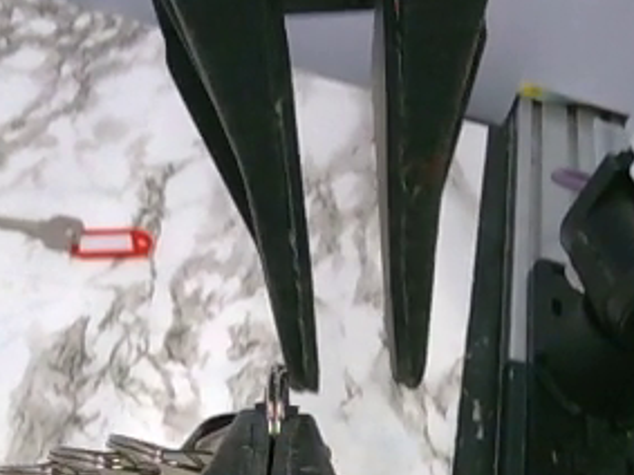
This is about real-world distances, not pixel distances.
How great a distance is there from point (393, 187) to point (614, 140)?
617mm

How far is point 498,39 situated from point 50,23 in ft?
1.12

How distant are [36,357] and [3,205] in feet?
0.38

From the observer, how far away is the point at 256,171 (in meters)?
0.14

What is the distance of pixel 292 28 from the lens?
2.328 ft

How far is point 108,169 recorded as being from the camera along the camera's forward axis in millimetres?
557

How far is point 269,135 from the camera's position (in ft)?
0.44

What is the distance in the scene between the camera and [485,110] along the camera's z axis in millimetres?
751

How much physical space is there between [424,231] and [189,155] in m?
0.46

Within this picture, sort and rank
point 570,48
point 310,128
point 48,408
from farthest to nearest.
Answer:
1. point 570,48
2. point 310,128
3. point 48,408

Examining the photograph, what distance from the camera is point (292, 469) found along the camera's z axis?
0.11 m

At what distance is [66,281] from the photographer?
48.2cm

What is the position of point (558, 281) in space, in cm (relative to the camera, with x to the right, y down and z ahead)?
(15.5, 2.9, 56.4)

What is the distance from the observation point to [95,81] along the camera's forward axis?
2.040 feet

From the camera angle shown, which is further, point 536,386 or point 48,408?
point 536,386

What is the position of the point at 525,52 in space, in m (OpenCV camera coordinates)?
(0.165, -0.145, 0.711)

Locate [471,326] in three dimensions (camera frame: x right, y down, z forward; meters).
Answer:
(0.093, 0.054, 0.527)

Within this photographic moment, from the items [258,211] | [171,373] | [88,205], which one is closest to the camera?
[258,211]

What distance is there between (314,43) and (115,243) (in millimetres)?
282

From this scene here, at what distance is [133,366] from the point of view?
0.45 m

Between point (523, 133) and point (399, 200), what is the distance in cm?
57.7

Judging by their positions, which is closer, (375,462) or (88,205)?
(375,462)
